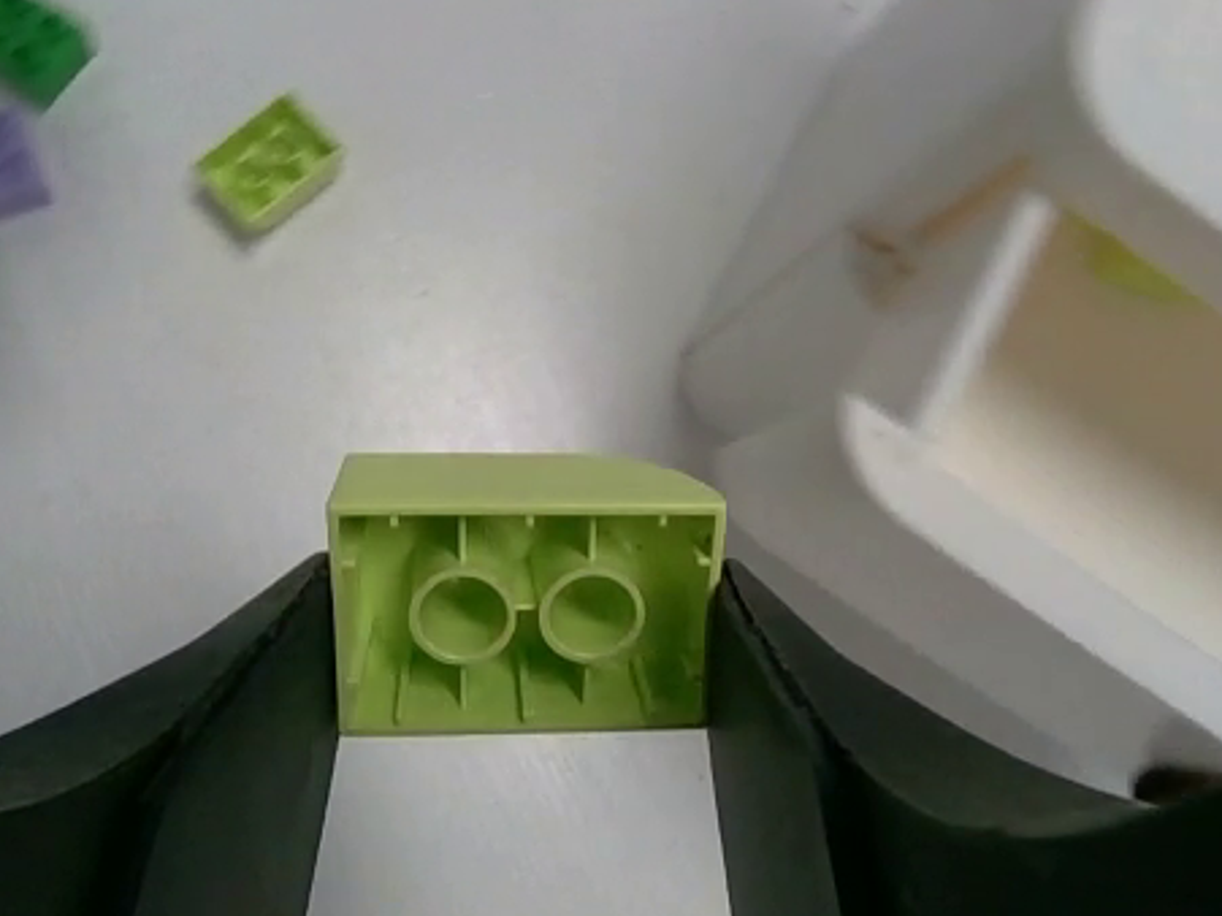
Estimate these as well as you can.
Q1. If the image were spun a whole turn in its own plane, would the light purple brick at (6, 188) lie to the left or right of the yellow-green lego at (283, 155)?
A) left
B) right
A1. A

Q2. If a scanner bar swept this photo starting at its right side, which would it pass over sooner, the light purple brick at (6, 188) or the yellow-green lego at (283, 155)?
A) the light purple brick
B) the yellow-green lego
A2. B

